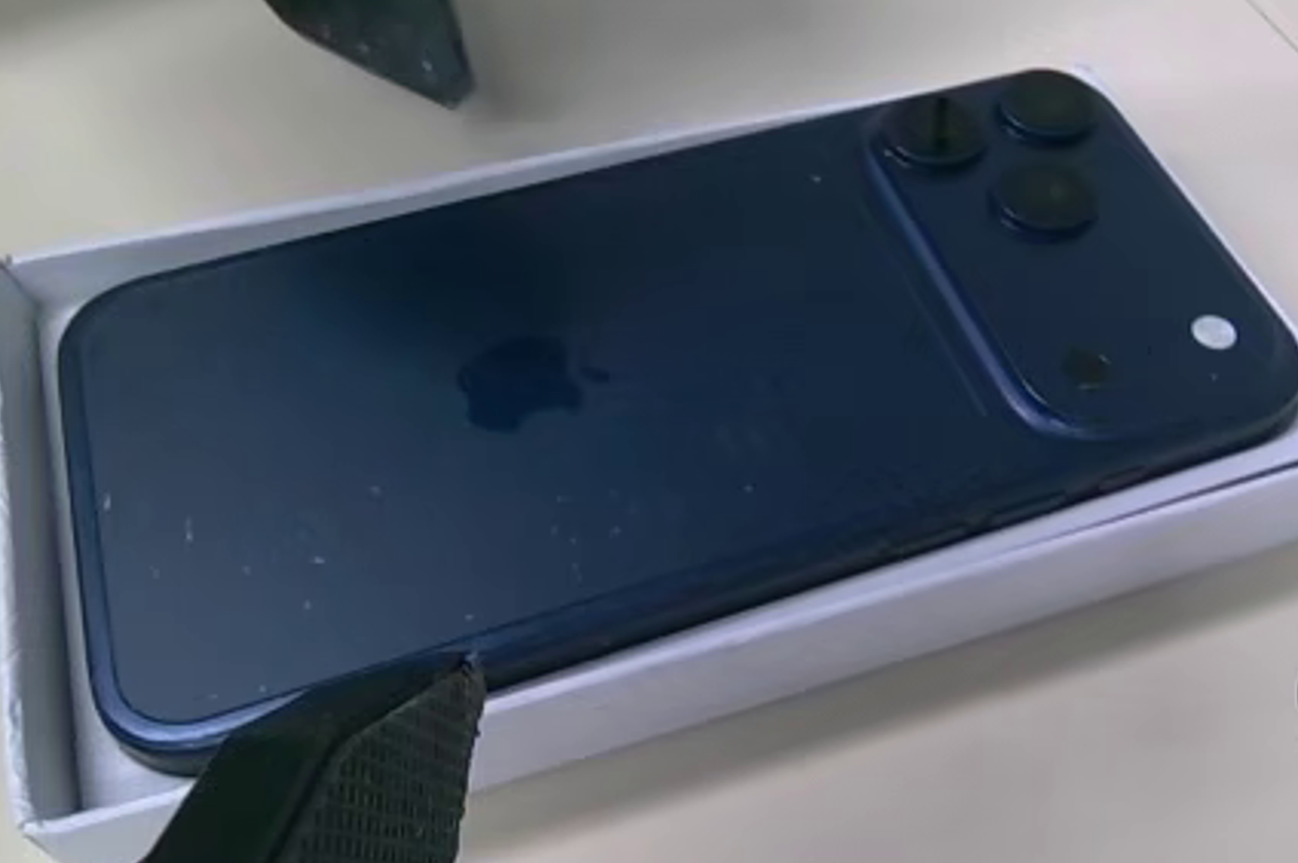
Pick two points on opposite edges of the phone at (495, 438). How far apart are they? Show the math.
Actual size ~ 16.3 cm
Opposite edges: (74, 548), (1224, 250)
Size in pixels = sqrt((1224 - 74)**2 + (548 - 250)**2) = 1188 px
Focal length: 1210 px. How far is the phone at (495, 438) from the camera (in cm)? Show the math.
Depth = focal length * actual size / size in pixels = 1210 * 16.3 / 1188 = 16.6 cm
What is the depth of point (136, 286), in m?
0.167
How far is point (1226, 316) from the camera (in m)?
0.174
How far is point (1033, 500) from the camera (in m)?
0.157
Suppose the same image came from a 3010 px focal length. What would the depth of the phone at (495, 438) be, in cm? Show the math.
Depth = focal length * actual size / size in pixels = 3010 * 16.3 / 1188 = 41.3 cm
